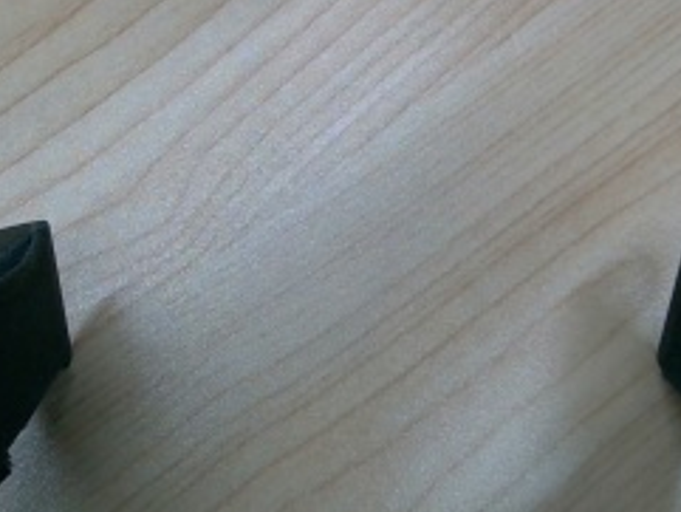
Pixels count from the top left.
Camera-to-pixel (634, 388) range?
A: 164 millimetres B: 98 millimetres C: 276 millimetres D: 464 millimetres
B
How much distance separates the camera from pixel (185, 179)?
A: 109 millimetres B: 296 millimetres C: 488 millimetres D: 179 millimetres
A
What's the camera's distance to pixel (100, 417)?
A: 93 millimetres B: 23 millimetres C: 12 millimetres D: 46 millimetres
A
